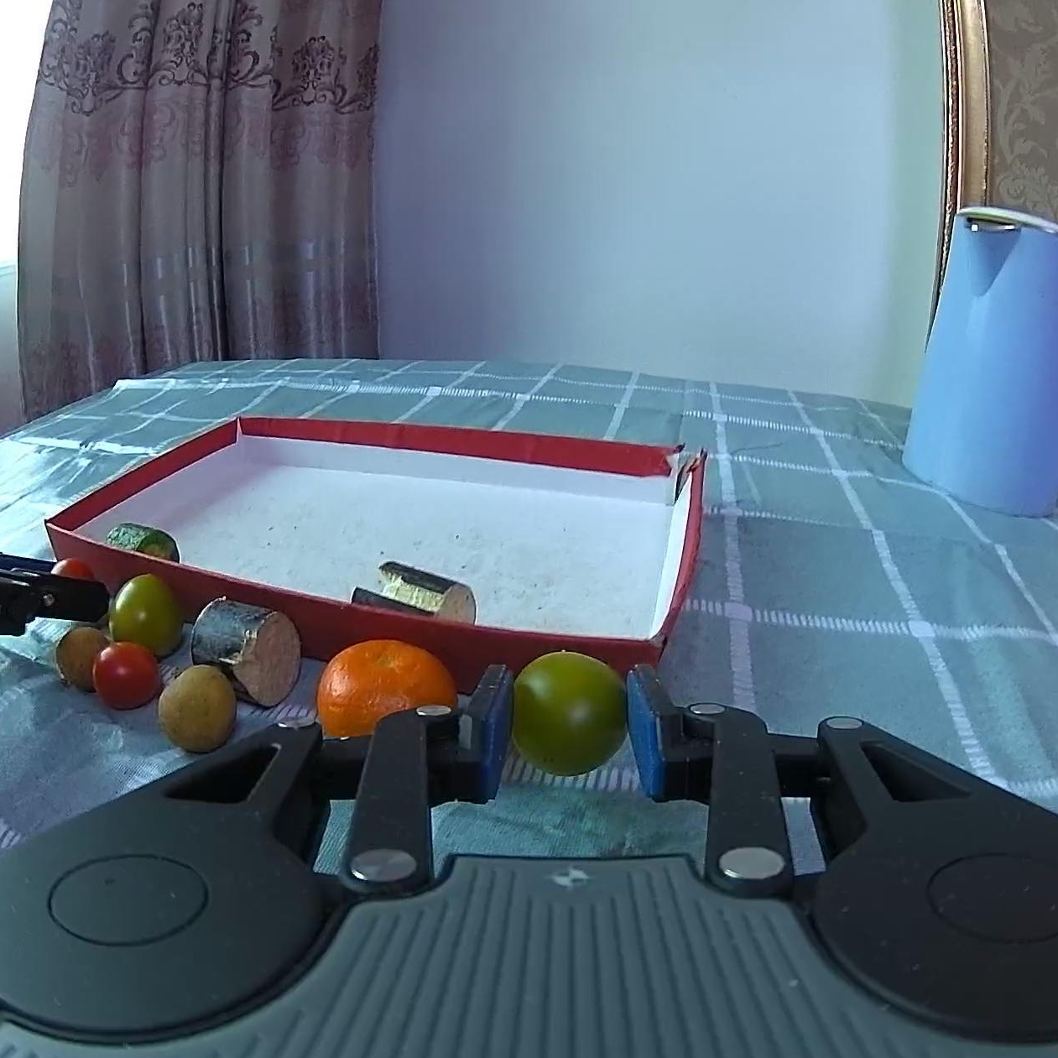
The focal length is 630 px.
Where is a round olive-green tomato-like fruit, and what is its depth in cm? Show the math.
Position in the image: (568, 723)
Edges: (569, 652), (569, 775)
Apparent span = 775 − 652 = 123 px
Real span ≈ 2.8 cm
Distance = focal length × real span / apparent span = 630 × 2.8 / 123 = 14.3 cm
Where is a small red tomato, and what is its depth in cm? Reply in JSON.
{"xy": [125, 674], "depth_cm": 18.4}
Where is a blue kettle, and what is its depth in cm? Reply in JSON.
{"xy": [997, 397], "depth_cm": 38.3}
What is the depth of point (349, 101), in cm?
116.5
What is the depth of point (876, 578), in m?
0.30
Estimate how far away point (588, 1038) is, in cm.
3.6
